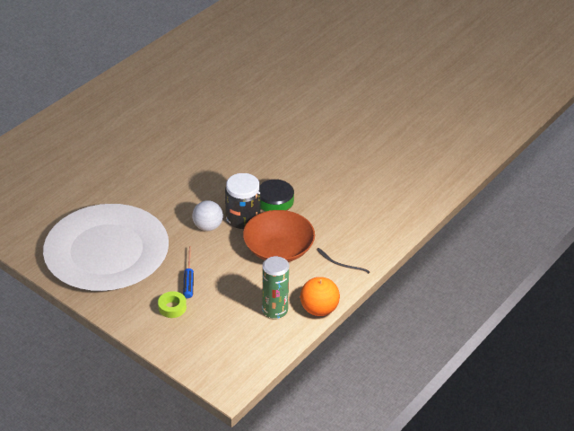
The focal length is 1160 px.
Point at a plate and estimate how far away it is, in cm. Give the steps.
Location: (106, 247)
Edges: (43, 247), (168, 247)
Size in pixels = 168 - 43 = 125 px
Real size ≈ 26.7 cm
Depth = focal length * real size / size in pixels = 1160 * 26.7 / 125 = 247.8 cm
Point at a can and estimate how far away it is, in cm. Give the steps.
Location: (276, 195)
Edges: (261, 195), (293, 193)
Size in pixels = sqrt((293 - 261)^2 + (195 - 193)^2) = 32 px
Real size ≈ 7.3 cm
Depth = focal length * real size / size in pixels = 1160 * 7.3 / 32 = 264.6 cm
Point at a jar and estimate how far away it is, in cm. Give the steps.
Location: (242, 199)
Edges: (243, 173), (243, 228)
Size in pixels = 228 - 173 = 55 px
Real size ≈ 12.0 cm
Depth = focal length * real size / size in pixels = 1160 * 12.0 / 55 = 253.1 cm
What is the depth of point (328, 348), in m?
3.425
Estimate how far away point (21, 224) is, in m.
2.561
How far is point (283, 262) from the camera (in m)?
2.297
